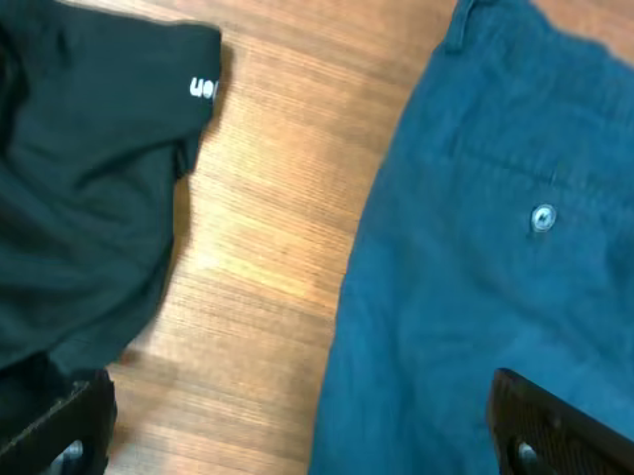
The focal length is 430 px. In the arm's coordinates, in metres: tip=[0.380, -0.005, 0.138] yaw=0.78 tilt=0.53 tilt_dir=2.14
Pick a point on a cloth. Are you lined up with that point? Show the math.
Cloth: at (536, 265)
Going straight down, the gripper lands at: (270, 312)
Error right in the picture ≈ 0.156 m
Error up in the picture ≈ 0.028 m
Picture right, in the arm's axes = (cos(yaw), sin(yaw)) = (cos(0.78), sin(0.78)) = (0.711, 0.703)
Picture up, in the arm's axes = (-sin(yaw), cos(yaw)) = (-0.703, 0.711)
Move = error right * picture right + error up * picture up = 0.156 * (0.711, 0.703) + 0.028 * (-0.703, 0.711) = (0.091, 0.130) m
New position = tip + move = (0.380, -0.005) + (0.091, 0.130) = (0.471, 0.125) m
Distance to move = sqrt(0.091^2 + 0.130^2) = 0.159 m
Lined up (within 0.02 m)? 0.159 >= 0.02, so no
